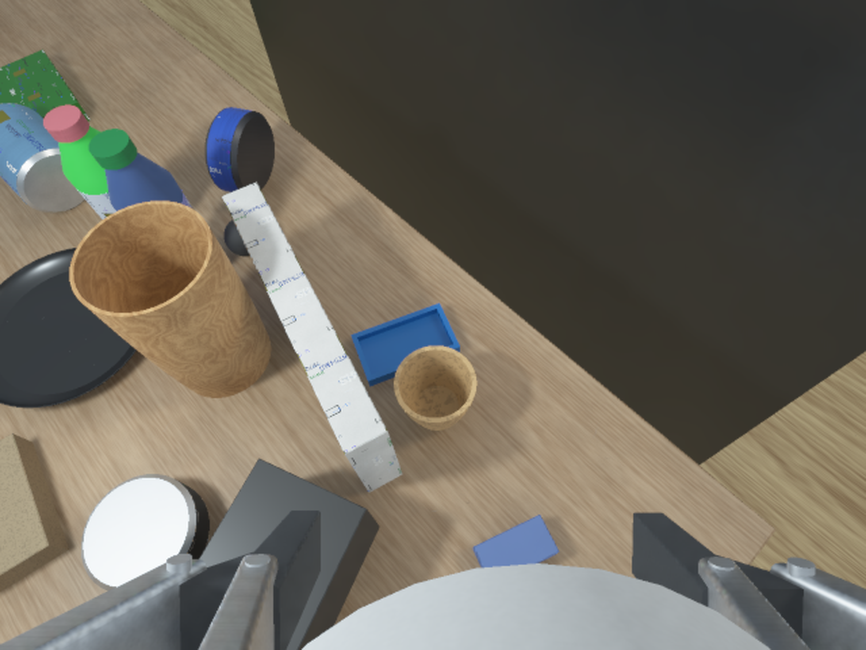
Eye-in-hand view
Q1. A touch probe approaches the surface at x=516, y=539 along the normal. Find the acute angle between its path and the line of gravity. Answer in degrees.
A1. 0°

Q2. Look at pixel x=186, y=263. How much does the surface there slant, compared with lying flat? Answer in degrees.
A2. 89°

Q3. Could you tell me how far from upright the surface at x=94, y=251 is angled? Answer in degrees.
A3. 0°

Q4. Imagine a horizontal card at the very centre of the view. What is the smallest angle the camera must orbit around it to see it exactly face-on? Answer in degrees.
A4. 29°

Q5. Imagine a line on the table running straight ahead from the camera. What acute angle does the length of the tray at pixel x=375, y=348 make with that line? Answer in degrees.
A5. 72°

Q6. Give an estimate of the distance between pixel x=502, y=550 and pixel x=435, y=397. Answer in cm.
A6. 13.7 cm

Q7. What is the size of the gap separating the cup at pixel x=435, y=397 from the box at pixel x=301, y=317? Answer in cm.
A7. 2.1 cm

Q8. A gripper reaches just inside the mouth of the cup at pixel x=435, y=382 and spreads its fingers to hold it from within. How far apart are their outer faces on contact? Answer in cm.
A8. 5.8 cm

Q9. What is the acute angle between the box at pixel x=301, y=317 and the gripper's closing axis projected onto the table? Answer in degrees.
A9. 61°

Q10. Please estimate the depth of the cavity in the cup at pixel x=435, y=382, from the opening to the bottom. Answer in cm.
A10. 5.1 cm

